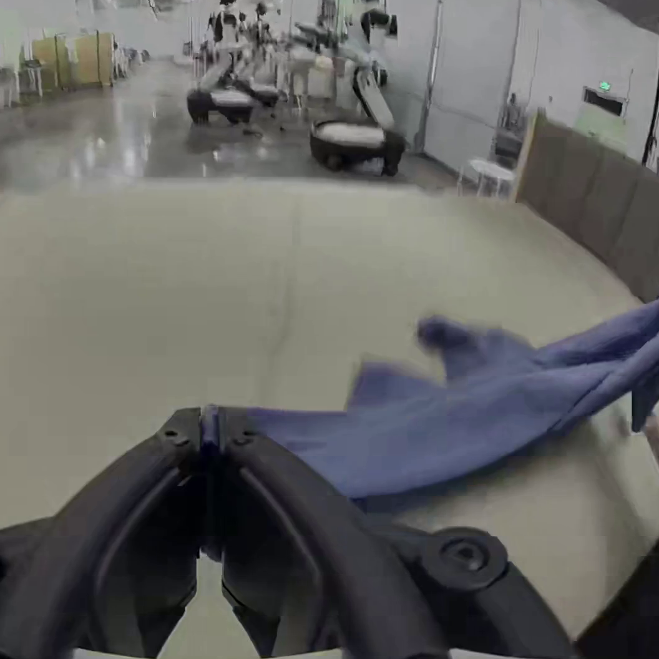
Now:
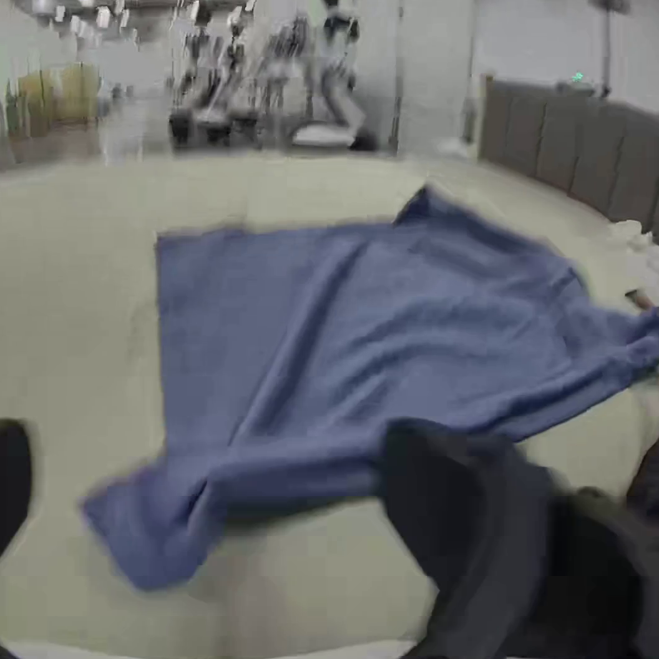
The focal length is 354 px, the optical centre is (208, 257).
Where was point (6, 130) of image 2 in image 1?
[18, 94]
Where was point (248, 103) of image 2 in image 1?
[271, 83]
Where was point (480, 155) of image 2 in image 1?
[520, 195]
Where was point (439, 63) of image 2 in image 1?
[475, 68]
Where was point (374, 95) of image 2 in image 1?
[403, 89]
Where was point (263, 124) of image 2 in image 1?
[284, 103]
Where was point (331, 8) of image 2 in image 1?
[368, 3]
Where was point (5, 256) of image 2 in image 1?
[18, 345]
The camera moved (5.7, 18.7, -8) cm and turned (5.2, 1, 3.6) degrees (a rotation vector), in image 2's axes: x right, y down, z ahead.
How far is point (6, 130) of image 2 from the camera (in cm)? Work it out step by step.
In image 1: (18, 94)
Lens distortion: too large to triangulate
Depth ≈ 610.9 cm
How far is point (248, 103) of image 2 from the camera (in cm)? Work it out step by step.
In image 1: (271, 83)
Lens distortion: too large to triangulate
Depth ≈ 483.5 cm
